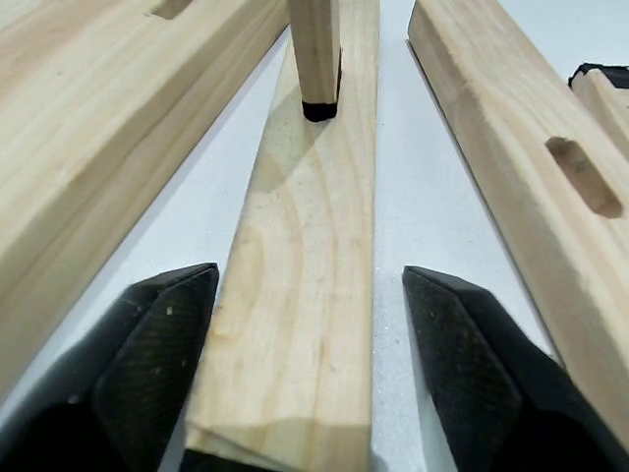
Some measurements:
Checking the surface at x=234, y=63 against the surface at x=201, y=334, the one with less depth is the surface at x=201, y=334.
Of the surface at x=292, y=97 and the leg at x=306, y=206, the shallower in depth is the leg at x=306, y=206.
The surface at x=30, y=369 has a depth from the camera of 87 mm.
Of the surface at x=283, y=324 and the surface at x=387, y=283, the one with the larger depth is the surface at x=387, y=283.
The surface at x=23, y=247 appears at a camera distance of 79 mm.
The actual distance between the leg at x=306, y=206 and the surface at x=292, y=97 is close to 53 mm.
